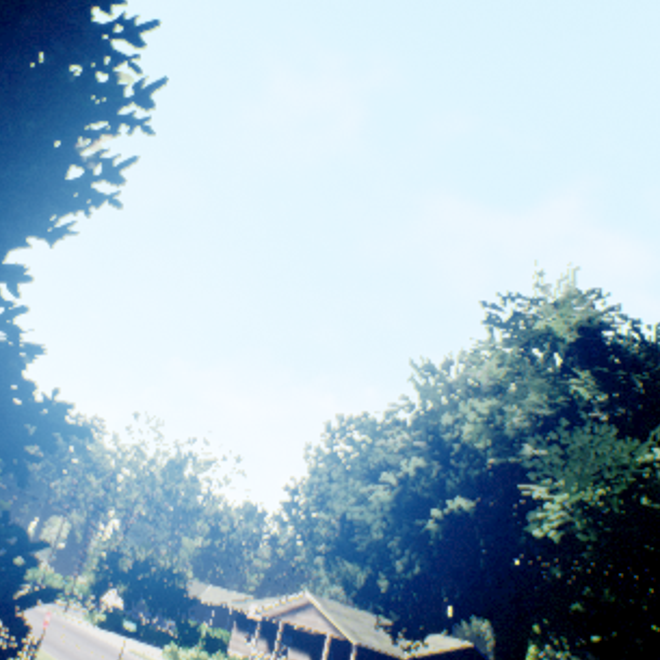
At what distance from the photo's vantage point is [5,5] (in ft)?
21.2

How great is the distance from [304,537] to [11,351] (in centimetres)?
3685

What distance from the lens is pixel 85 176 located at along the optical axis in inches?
319

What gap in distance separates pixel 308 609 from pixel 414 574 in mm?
18998

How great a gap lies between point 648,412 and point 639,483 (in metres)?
7.62

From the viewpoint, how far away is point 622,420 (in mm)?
33352

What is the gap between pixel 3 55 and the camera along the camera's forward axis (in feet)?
20.3

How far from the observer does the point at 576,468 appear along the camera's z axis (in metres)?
28.4

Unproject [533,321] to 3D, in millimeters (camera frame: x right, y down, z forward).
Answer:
(10027, -505, 37568)

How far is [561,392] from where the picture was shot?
113 ft

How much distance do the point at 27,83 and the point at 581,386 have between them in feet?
96.8

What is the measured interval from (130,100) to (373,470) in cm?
2622

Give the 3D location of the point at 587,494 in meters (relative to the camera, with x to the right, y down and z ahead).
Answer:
(9.27, 6.05, 27.88)

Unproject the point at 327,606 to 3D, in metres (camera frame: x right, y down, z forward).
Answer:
(-0.45, 18.67, 47.96)

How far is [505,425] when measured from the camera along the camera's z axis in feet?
117

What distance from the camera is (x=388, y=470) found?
31347mm

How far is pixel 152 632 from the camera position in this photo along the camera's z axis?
57110 mm
